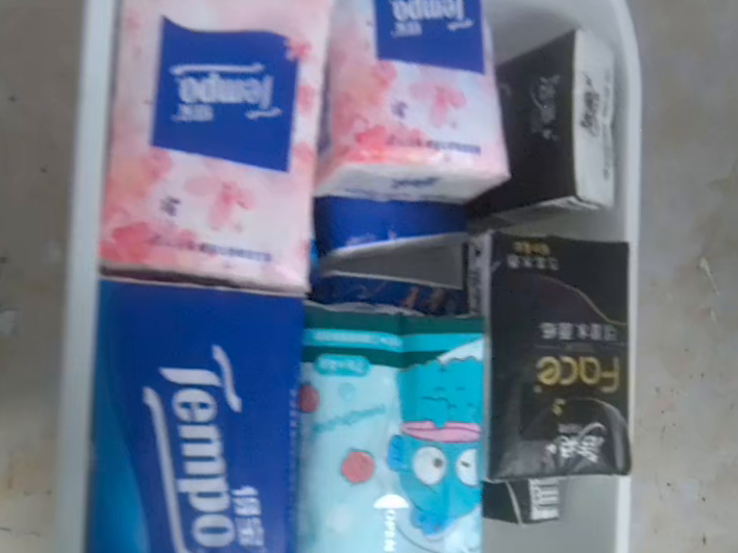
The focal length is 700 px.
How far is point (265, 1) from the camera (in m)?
0.164
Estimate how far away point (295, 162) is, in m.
0.167
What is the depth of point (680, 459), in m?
0.315
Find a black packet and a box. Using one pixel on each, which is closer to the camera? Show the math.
Black packet: at (551, 297), depth ≈ 18.8 cm
Box: at (190, 544), depth ≈ 15.7 cm
Compare the depths: 15.7 < 18.8
Closer: box
